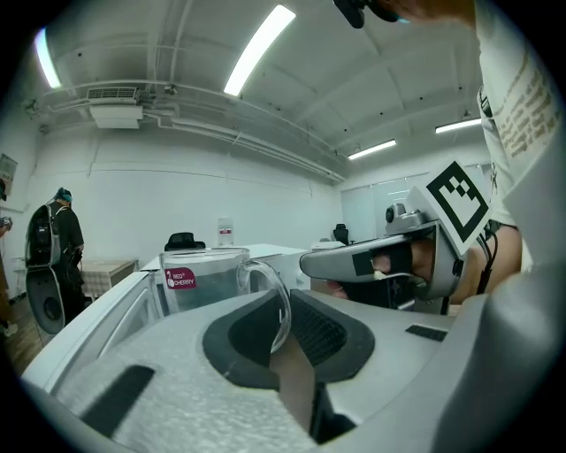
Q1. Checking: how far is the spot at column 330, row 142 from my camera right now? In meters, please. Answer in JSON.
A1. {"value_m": 3.56}

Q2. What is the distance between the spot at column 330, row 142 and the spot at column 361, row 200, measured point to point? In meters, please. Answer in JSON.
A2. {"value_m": 2.10}

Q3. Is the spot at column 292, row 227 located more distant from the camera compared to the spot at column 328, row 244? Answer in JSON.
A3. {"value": true}

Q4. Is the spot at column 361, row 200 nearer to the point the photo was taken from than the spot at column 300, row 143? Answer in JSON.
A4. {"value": false}

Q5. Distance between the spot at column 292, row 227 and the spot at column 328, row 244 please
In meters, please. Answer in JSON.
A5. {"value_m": 1.11}

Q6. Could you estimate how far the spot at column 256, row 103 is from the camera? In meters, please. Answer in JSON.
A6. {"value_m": 2.19}

